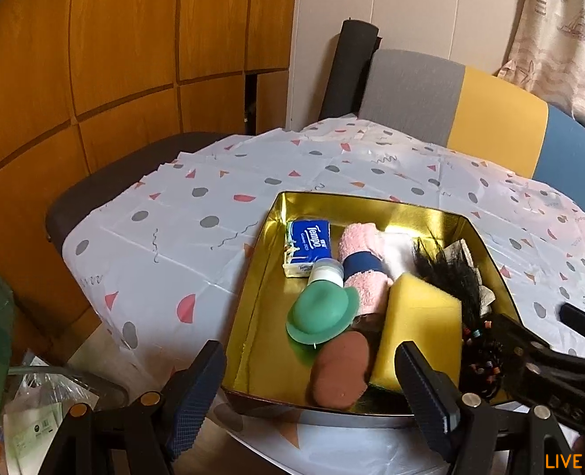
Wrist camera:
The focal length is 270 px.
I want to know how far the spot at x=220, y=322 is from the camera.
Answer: The depth is 25.6 centimetres.
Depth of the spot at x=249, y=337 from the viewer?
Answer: About 24.4 centimetres from the camera.
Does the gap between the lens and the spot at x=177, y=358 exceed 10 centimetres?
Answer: yep
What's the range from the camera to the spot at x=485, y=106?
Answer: It's 75.5 centimetres away.
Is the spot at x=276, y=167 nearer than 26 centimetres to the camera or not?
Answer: nope
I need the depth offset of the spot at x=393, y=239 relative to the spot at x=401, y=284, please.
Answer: The gap is 11.1 centimetres.
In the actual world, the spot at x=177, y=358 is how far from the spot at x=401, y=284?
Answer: Roughly 22.0 centimetres in a straight line.
